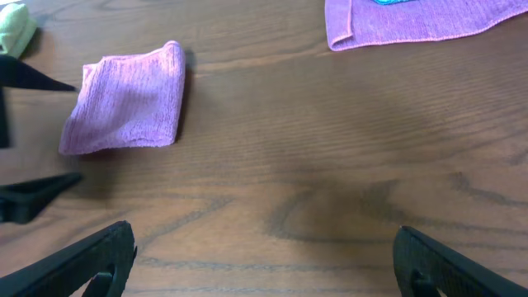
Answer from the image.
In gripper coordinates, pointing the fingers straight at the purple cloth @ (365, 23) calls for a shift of 13.5 cm right and 7.4 cm up.
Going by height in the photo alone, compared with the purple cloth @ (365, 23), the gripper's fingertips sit lower.
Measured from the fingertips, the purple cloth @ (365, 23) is 35.0 cm away.
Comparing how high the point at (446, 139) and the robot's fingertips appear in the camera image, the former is higher.
